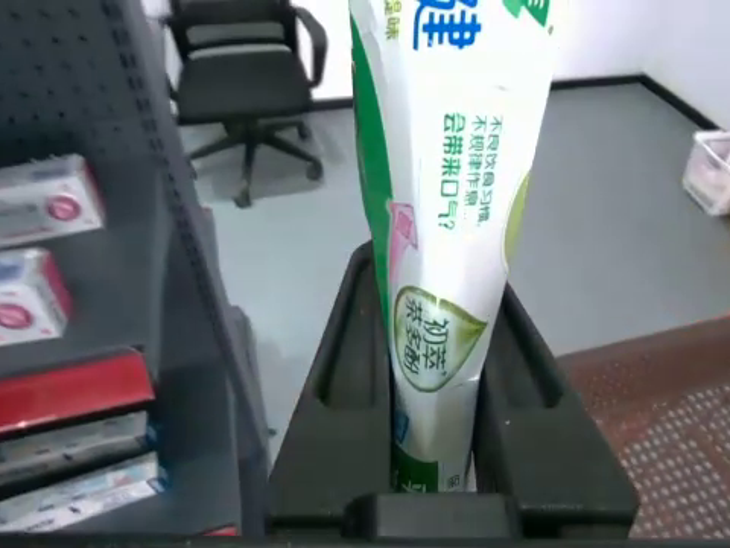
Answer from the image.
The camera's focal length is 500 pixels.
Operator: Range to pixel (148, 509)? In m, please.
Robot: The camera is 0.783 m from pixel (148, 509).
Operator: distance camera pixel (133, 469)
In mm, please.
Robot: The camera is 760 mm from pixel (133, 469).
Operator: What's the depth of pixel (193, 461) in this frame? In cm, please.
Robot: That's 83.4 cm.
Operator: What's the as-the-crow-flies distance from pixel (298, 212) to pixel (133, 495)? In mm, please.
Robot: Looks like 1761 mm.
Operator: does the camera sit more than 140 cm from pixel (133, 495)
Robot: No.
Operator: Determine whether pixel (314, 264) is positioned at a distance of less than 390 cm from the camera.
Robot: Yes.
